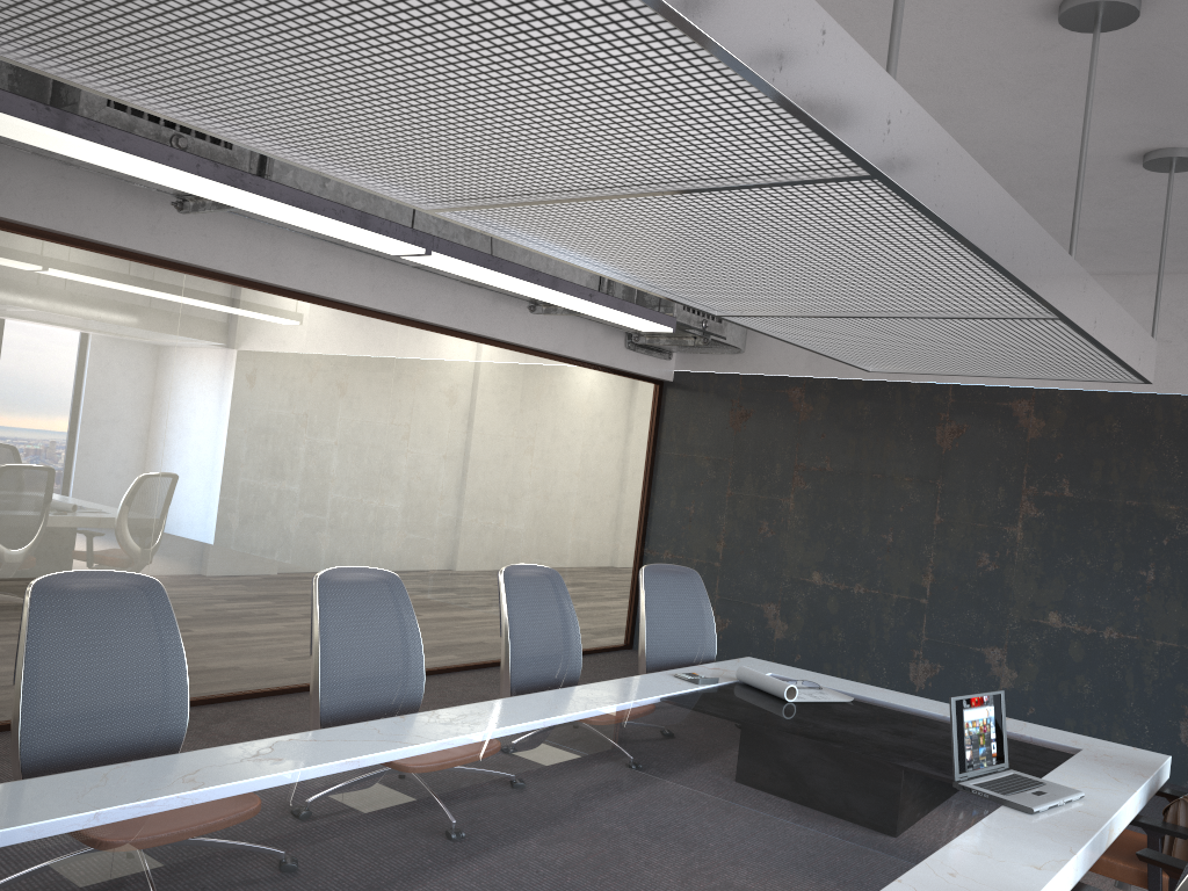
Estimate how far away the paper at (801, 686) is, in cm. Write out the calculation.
Endpoints: (736, 677), (852, 701)
True size ≈ 51.9 cm
Apparent size = √((852 - 736)² + (701 - 677)²) = 118 px
Focal length ≈ 1030 px
Depth = focal length · true size / apparent size = 1030 · 51.9 / 118 = 453.0 cm
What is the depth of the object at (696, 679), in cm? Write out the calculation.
Endpoints: (674, 674), (718, 682)
True size ≈ 19.7 cm
Apparent size = √((718 - 674)² + (682 - 674)²) = 45 px
Depth = focal length · true size / apparent size = 1030 · 19.7 / 45 = 450.9 cm
